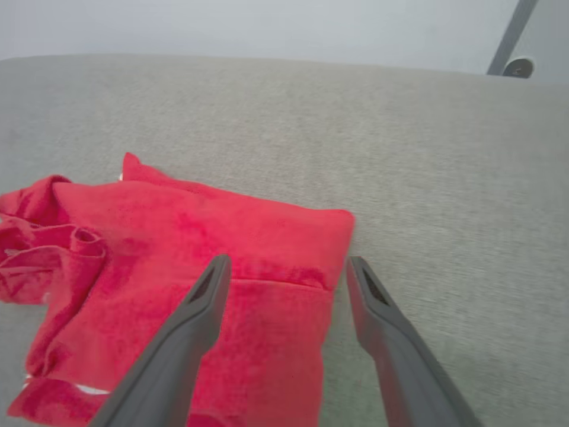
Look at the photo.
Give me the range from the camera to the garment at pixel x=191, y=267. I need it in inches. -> About 6.3 inches.
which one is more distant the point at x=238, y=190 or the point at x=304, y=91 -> The point at x=304, y=91.
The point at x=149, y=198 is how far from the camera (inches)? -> About 7.5 inches.
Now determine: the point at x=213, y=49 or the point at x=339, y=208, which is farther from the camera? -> The point at x=213, y=49.
